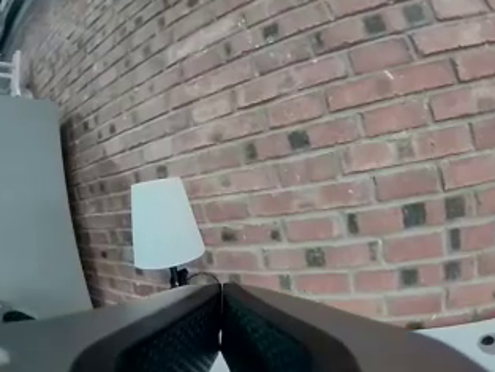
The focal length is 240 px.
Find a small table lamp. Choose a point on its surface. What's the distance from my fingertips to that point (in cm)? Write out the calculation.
Where the fingertips would meet: at (206, 280), depth ≈ 10.7 cm
Small table lamp: at (166, 233), depth ≈ 45.5 cm
Ahead = object depth − fingertip depth = 45.5 − 10.7 = 34.8 cm
Right of the fingertips ≈ -10.0 cm
Down from the fingertips ≈ 7.6 cm
Total distance = √(ahead² + right² + down²) = √(34.8² + (-10.0)² + 7.6²) = 37.0 cm
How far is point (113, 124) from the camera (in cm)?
72.3
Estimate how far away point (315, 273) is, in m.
0.44
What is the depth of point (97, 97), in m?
0.76
